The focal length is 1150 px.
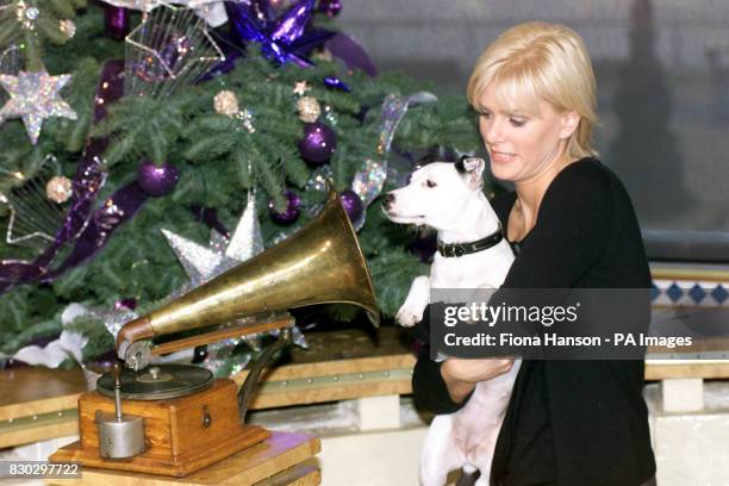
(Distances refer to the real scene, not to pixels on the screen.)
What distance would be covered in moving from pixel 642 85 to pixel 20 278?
2011mm

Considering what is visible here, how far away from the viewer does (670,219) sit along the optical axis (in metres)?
3.66

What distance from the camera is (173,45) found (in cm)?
281

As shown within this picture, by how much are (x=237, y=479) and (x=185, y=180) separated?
42.1 inches

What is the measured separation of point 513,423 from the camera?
2.08m

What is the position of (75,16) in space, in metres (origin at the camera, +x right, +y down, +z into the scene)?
(-0.76, -0.60, 3.02)

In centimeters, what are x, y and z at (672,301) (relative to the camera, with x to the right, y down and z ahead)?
(94, 18, 351)

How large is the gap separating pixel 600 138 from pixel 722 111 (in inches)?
15.1

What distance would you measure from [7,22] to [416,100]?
1033 millimetres

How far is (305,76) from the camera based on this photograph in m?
2.91

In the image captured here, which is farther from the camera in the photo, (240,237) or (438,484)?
(240,237)

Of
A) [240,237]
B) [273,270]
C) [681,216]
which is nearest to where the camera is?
[273,270]

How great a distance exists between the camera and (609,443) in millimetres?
2020

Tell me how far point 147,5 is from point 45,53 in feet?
1.23

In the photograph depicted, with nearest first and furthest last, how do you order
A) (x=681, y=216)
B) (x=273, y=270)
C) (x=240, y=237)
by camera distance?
(x=273, y=270), (x=240, y=237), (x=681, y=216)

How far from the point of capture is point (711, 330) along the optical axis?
3.17 metres

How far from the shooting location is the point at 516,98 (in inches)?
79.7

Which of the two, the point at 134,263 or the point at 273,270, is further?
the point at 134,263

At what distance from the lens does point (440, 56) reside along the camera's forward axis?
390cm

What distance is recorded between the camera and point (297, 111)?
2.79 meters

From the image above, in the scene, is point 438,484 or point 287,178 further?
point 287,178

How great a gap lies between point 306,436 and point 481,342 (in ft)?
1.22

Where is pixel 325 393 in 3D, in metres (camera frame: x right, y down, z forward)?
(-0.10, 0.38, 2.93)
